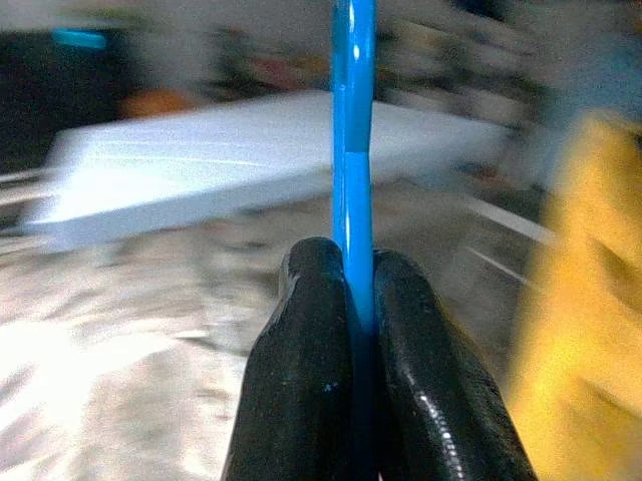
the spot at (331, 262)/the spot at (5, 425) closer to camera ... The spot at (331, 262).
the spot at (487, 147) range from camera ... 89.1 centimeters.
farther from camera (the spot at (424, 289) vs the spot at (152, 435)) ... The spot at (152, 435).
